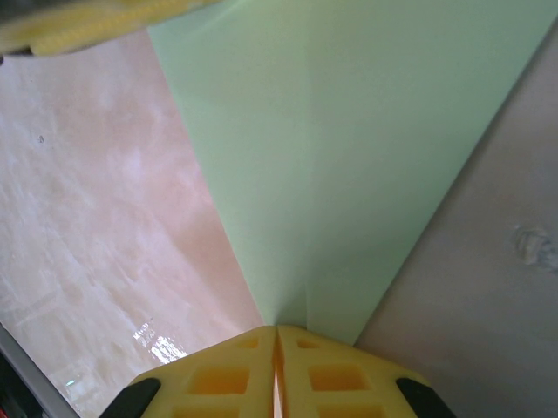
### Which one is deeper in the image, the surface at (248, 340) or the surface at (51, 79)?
The surface at (51, 79).

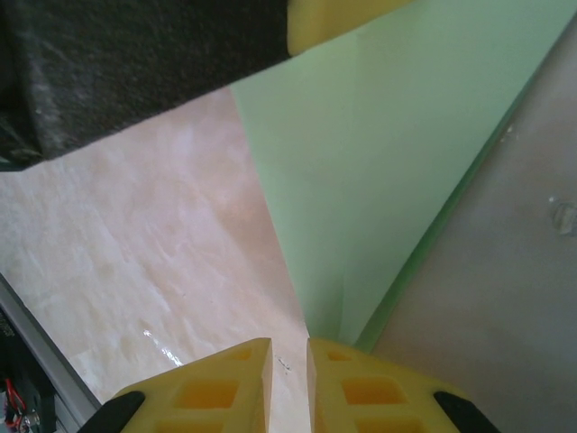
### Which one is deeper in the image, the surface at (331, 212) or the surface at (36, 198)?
The surface at (36, 198).

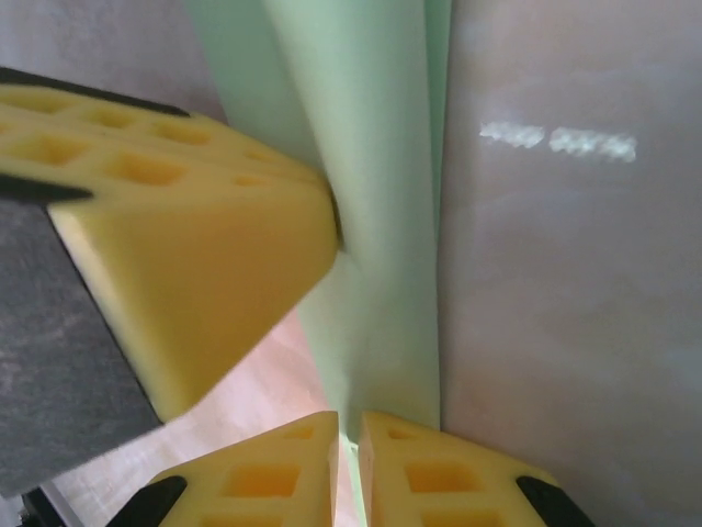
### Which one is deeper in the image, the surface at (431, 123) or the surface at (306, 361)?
The surface at (306, 361).

